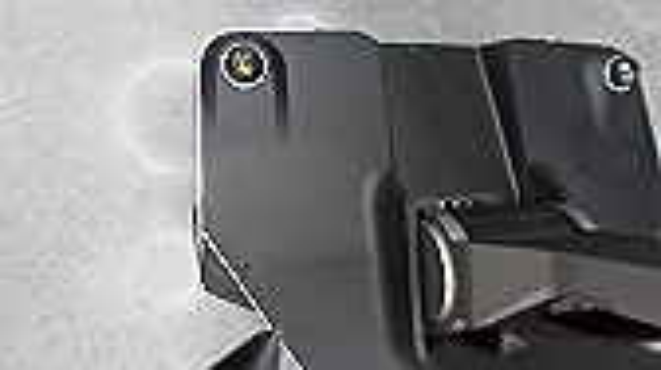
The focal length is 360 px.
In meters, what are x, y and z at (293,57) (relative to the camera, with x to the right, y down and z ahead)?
(-0.046, -0.159, 0.442)

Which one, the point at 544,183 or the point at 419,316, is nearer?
the point at 419,316

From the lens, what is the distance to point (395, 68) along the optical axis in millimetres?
516

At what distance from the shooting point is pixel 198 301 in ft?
2.263

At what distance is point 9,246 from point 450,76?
809mm

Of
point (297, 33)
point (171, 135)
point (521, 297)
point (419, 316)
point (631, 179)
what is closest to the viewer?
point (521, 297)

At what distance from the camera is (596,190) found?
0.496 metres

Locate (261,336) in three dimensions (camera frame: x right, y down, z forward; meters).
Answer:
(-0.023, 0.051, 0.120)

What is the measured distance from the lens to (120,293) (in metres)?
0.667

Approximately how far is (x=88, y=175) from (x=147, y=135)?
0.127 metres

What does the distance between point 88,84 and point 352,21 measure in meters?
0.539

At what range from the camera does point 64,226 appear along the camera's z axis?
2.148 feet

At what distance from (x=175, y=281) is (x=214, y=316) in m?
0.102

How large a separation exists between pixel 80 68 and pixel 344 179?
0.589 metres

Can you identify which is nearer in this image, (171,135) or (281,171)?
(281,171)

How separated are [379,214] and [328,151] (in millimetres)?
97

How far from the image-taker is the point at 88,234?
0.661 m

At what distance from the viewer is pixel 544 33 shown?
2.866 ft

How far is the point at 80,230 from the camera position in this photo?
2.163 ft

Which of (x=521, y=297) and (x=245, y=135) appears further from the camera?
(x=245, y=135)

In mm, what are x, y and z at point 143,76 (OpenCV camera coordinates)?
(-363, -211, 694)

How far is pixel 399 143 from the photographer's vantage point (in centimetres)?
48.8

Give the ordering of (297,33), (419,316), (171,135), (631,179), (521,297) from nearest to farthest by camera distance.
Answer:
(521,297) → (419,316) → (297,33) → (631,179) → (171,135)
